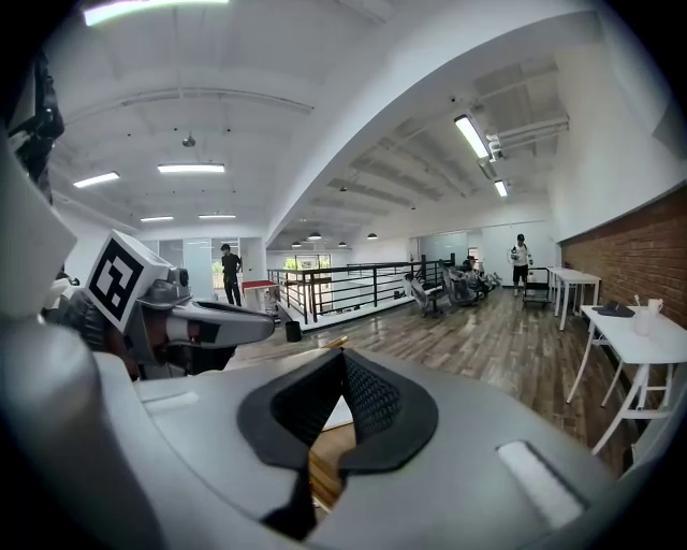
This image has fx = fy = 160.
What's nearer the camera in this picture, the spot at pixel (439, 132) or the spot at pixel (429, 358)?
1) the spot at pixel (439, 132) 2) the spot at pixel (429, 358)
2
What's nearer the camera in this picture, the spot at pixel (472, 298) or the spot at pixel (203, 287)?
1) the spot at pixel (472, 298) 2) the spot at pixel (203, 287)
1
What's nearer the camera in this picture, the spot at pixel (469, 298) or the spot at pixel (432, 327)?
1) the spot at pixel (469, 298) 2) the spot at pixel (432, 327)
2
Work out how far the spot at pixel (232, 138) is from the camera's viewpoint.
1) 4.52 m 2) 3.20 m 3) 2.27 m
3
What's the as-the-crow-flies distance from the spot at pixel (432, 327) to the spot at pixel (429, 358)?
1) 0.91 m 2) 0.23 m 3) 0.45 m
1
